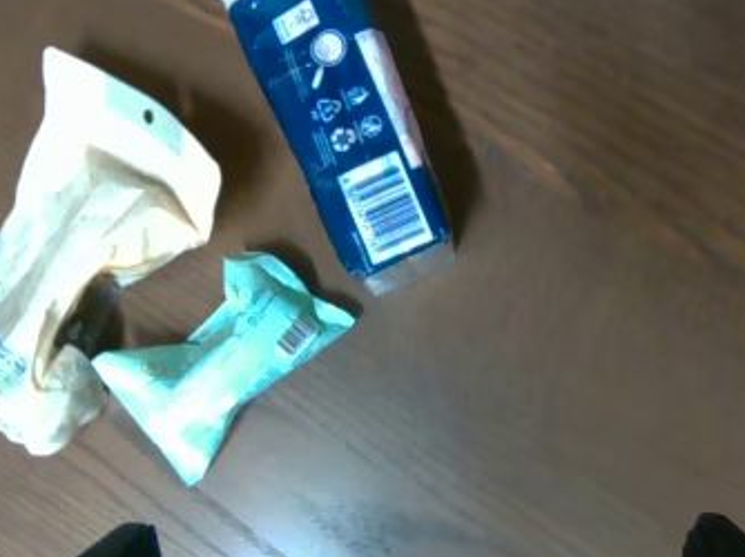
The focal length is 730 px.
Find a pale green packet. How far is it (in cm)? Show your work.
Pixel: (184, 386)
Endpoints: (141, 424), (291, 275)
Size in pixels = √((291 − 141)² + (424 − 275)²) = 211 px
Actual size ≈ 11.3 cm
Depth = focal length × actual size ÷ size in pixels = 730 × 11.3 ÷ 211 = 39.1 cm
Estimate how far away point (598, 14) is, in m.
0.405
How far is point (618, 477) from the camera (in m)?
0.385
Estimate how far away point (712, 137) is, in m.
0.391
